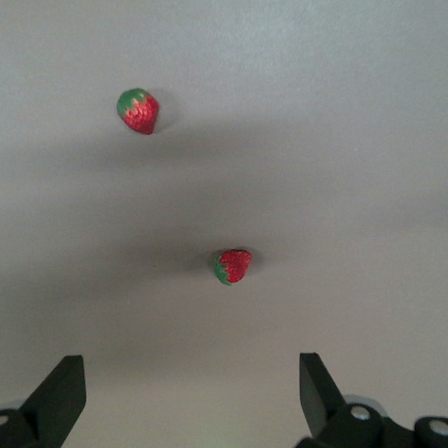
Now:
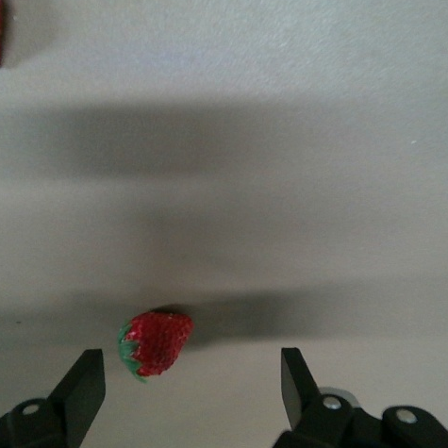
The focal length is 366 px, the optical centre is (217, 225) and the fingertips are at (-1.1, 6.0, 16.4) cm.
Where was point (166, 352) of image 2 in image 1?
[240, 269]
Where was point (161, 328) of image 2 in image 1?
[236, 257]
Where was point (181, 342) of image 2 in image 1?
[247, 264]
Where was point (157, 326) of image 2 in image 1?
[235, 256]
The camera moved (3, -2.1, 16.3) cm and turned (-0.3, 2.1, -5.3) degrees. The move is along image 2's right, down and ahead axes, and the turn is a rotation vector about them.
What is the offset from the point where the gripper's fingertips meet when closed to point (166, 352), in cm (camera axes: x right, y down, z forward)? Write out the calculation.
In image 1: (240, 269)
Lens distortion: small
Corrected for the turn = (240, 269) rotated by (0.3, -2.1, 5.3) degrees = (223, 268)
Parallax in y = 268 - 352 = -84 px
Pixels from centre = 268 - 225 = 43 px
Depth = (focal length * move down - pixels from centre * move ahead) / parallax = (366 * (-2.1) - 43 * 16.3) / (-84) = (-768.6 - 700.9) / (-84) = -1469.5 / (-84) = 17.5 cm
Right of the camera = (x - centre x) * depth / focal length = (166 - 217) * 17.5 / 366 = -2.4 cm
Down from the camera = (y - centre y) * depth / focal length = (352 - 225) * 17.5 / 366 = 6.1 cm
Offset = (right, down, depth) - fingertips = (-2.4, 6.1, 17.5) - (-1.1, 6.0, 16.4) = (-1.3, 0.1, 1.1) cm
If I closed now, would that point be between the fingertips? maybe
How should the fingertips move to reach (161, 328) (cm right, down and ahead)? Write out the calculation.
In image 1: (236, 257)
Lens distortion: small
Corrected for the turn = (236, 257) rotated by (0.3, -2.1, 5.3) degrees = (220, 256)
Parallax in y = 256 - 328 = -72 px
Pixels from centre = 256 - 225 = 31 px
Depth = (focal length * move down - pixels from centre * move ahead) / parallax = (366 * (-2.1) - 31 * 16.3) / (-72) = (-768.6 - 505.3) / (-72) = -1273.9 / (-72) = 17.7 cm
Right of the camera = (x - centre x) * depth / focal length = (161 - 217) * 17.7 / 366 = -2.7 cm
Down from the camera = (y - centre y) * depth / focal length = (328 - 225) * 17.7 / 366 = 5.0 cm
Offset = (right, down, depth) - fingertips = (-2.7, 5.0, 17.7) - (-1.1, 6.0, 16.4) = (-1.6, -1.0, 1.3) cm
If I closed now, would that point be between the fingertips? maybe
